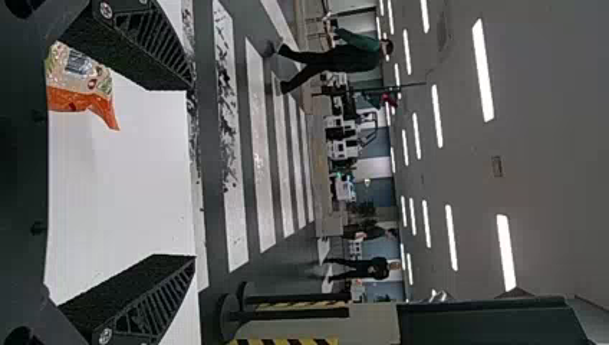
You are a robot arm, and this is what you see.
In camera coordinates, the surface at (467, 178) has a depth of 4.89 metres.
Straight-line distance, the surface at (589, 203) to the surface at (447, 256): 4.65 metres.
As for the surface at (589, 203) and the surface at (300, 153), the farther away is the surface at (300, 153).
